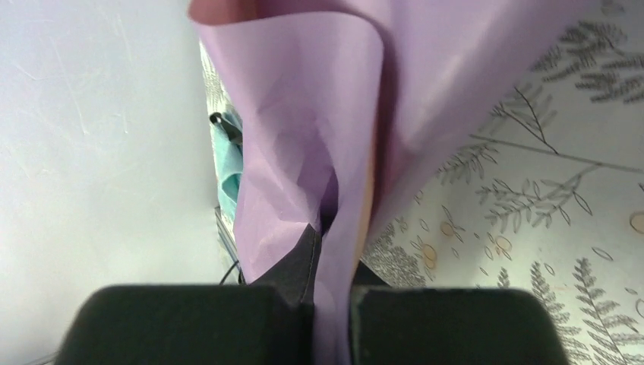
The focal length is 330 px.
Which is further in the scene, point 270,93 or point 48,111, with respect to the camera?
point 48,111

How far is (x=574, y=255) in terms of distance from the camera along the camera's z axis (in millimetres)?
135

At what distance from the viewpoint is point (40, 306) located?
0.68 meters

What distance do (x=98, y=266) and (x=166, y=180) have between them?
24.2cm

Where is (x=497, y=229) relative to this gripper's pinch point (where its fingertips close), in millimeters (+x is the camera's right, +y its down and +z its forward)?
(87, 3, 13)

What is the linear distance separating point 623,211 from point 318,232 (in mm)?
111

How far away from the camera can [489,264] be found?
0.560 feet

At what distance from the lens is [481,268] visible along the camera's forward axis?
0.18 metres

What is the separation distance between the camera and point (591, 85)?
11.7 cm

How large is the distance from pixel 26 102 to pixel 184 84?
9.70 inches

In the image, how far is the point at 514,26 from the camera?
120 millimetres

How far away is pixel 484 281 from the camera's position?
0.18m

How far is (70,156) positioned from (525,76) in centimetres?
71.4

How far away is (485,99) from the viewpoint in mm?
141

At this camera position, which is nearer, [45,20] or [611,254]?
[611,254]

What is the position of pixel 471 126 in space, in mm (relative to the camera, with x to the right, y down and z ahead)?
(69, -28, 153)

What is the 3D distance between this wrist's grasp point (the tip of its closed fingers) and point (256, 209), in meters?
0.05

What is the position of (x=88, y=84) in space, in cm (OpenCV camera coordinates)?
(-40.9, -17.5, 56.1)

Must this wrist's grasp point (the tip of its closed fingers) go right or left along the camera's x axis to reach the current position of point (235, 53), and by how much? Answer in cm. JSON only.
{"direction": "left", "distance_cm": 3.7}

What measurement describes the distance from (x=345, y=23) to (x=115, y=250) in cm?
77.7

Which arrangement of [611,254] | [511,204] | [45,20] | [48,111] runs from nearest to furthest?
[611,254] → [511,204] → [45,20] → [48,111]

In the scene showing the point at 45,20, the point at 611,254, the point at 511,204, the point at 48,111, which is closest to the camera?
the point at 611,254

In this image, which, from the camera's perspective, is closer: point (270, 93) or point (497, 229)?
point (270, 93)

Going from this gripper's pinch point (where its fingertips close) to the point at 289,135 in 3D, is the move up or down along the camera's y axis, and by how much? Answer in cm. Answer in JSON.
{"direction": "up", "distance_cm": 4.0}

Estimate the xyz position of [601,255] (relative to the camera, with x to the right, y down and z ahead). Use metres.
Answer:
(0.108, 0.027, 0.127)

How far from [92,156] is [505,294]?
0.74m

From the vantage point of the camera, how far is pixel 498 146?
6.00 inches
